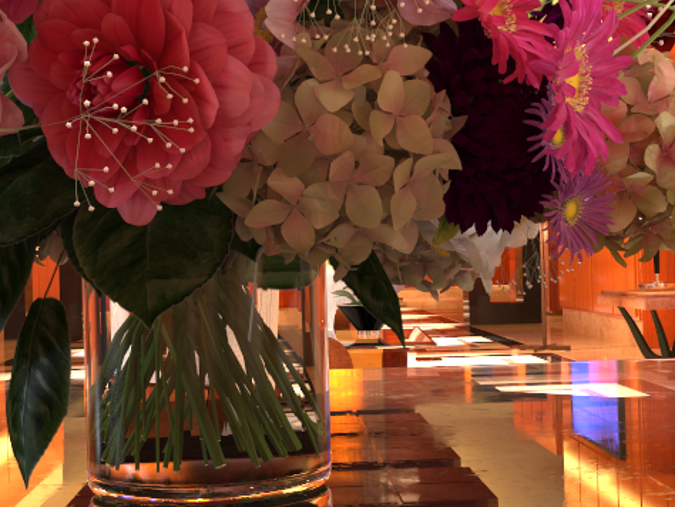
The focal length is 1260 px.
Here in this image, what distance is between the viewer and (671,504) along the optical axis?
0.65 meters

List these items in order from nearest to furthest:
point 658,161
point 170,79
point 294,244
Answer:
point 170,79
point 294,244
point 658,161

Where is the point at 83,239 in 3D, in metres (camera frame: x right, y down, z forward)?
(-0.11, -0.01, 0.56)

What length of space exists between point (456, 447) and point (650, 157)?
11.9 inches

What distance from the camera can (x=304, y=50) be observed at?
1.76 ft

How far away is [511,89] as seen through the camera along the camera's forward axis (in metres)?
0.60

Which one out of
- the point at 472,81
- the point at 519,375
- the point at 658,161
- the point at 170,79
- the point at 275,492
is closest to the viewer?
the point at 170,79

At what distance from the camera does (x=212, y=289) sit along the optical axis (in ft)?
1.80

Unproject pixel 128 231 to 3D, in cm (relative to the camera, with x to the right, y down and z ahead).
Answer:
(-9, -1, 56)

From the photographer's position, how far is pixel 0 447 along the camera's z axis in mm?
931

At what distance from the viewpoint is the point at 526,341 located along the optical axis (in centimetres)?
1295

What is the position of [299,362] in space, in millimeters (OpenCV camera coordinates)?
(-21, 60, 698)

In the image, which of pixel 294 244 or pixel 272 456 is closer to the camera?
pixel 294 244

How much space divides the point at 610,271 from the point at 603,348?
3.31 ft

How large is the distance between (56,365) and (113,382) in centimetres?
6

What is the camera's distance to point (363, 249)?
57 centimetres

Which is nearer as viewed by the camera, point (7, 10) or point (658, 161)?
point (7, 10)

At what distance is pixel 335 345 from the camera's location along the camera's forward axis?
4699 mm

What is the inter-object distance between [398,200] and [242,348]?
0.54 ft

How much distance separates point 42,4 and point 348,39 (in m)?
0.13

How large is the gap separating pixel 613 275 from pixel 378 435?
11.6 m

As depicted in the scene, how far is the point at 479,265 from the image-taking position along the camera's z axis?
71 centimetres

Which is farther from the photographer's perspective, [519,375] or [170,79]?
[519,375]
